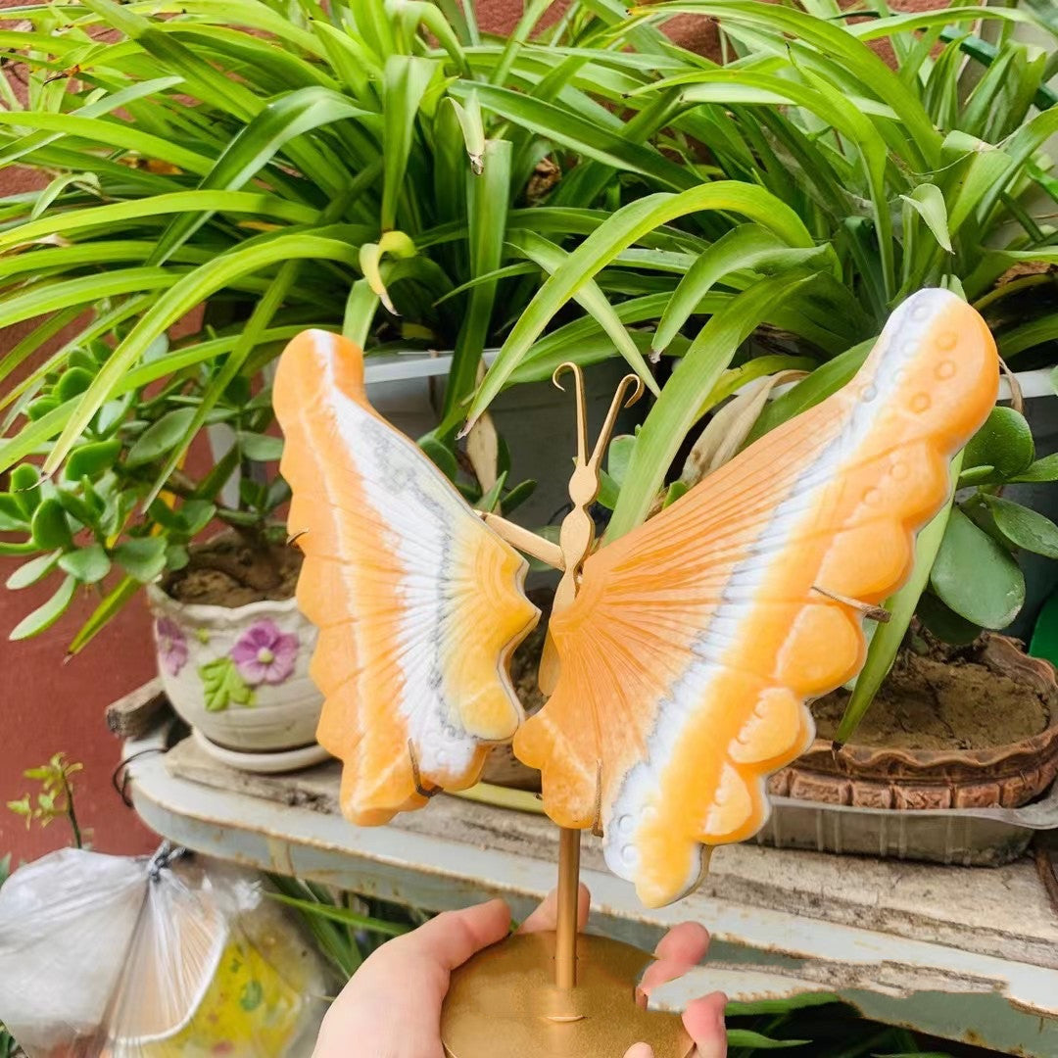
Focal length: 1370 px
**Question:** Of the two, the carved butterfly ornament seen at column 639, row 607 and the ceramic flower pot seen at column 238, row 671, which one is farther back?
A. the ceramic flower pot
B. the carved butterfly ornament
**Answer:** A.

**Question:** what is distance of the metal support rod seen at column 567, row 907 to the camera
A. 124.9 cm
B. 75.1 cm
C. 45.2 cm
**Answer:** C.

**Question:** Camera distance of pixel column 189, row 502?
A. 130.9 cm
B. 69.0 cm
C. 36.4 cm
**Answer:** B.

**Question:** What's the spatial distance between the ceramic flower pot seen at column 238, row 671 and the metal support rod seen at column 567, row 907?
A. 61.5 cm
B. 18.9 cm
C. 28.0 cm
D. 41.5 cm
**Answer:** C.

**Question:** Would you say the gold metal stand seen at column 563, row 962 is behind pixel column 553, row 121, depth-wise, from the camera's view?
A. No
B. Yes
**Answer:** A.

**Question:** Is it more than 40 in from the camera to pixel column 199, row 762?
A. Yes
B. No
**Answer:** B.

